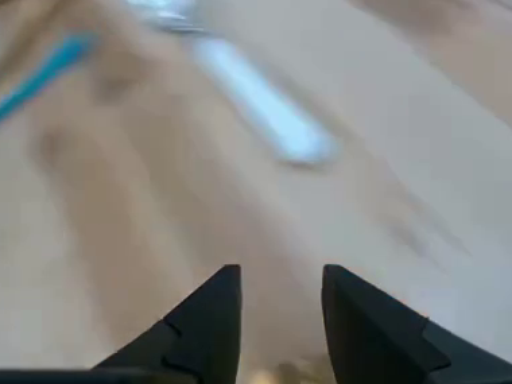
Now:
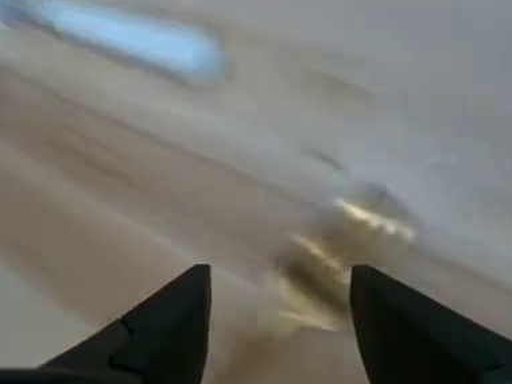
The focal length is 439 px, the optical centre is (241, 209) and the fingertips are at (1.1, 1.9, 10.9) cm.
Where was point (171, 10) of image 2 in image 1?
[305, 90]
